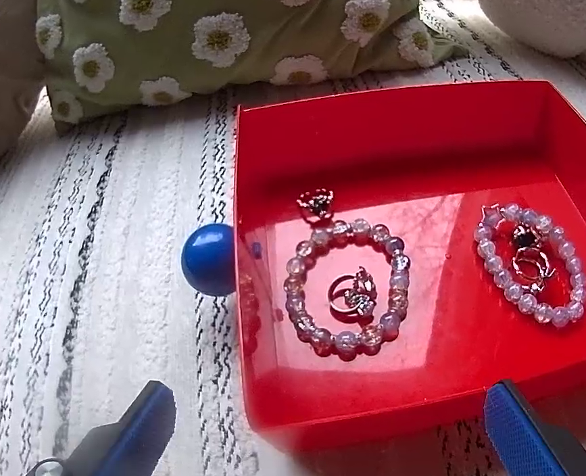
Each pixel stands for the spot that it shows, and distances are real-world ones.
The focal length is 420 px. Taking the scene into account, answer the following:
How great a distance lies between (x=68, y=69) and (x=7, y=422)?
297 millimetres

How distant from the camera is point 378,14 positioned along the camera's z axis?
29.4 centimetres

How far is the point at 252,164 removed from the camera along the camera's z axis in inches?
10.00

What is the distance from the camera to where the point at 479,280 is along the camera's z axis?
0.661 feet

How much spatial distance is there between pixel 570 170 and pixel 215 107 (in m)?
0.281

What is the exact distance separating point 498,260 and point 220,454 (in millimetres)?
168

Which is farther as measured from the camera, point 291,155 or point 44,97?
point 44,97

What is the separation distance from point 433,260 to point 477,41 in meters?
0.296

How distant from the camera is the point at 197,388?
0.192m

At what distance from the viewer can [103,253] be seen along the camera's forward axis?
0.260 metres

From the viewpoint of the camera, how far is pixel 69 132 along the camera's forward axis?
37.5cm

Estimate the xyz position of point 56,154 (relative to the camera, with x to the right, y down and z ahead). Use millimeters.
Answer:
(-231, -85, 354)

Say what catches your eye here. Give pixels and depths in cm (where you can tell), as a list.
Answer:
- blue ball (208,258): 18.4 cm
- beaded bracelet (345,289)
- red tray (529,120): 24.2 cm

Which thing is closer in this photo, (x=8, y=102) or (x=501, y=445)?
(x=501, y=445)

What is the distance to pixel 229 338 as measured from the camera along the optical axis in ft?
0.677

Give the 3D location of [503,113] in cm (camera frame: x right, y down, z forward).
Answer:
(13.6, -8.4, 24.0)

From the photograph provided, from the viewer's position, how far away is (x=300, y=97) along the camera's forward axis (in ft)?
1.094
